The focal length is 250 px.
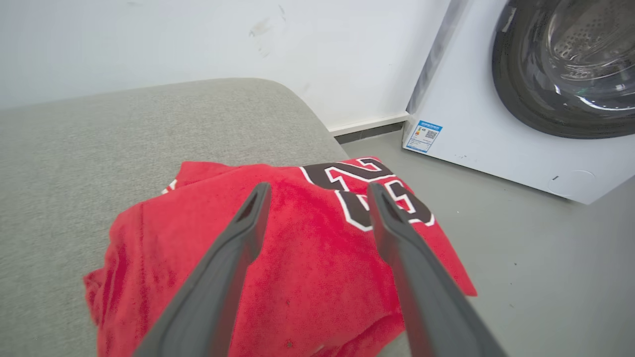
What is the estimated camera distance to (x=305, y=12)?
494 millimetres

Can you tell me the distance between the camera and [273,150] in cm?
26.5

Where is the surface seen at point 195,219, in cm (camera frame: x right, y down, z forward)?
(-7.9, 2.9, 15.6)

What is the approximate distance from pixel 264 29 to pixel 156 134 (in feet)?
1.143

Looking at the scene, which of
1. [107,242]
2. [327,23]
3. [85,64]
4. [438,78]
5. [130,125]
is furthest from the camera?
[438,78]

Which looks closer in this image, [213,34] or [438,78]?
[213,34]

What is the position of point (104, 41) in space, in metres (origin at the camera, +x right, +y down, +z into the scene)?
(-0.356, -0.226, 0.391)

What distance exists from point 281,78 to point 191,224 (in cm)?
49.4

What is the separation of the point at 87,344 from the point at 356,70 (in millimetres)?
679

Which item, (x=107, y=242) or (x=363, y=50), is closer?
(x=107, y=242)

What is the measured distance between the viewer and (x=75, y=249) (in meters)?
0.159

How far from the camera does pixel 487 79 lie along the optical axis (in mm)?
598

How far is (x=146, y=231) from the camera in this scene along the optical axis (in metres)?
0.147

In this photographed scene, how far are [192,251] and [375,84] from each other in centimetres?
68.6

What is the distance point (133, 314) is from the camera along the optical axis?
11.7cm

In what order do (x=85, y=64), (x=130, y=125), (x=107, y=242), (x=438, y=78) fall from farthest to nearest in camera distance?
1. (x=438, y=78)
2. (x=85, y=64)
3. (x=130, y=125)
4. (x=107, y=242)

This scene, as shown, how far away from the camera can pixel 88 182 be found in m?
0.197

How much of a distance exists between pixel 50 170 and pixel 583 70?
35.26 inches

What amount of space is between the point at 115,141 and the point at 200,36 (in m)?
0.310

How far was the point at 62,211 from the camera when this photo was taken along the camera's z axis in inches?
6.94

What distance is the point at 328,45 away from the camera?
1.841 feet

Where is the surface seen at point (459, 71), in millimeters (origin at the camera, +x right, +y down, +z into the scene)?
(362, -265, 606)
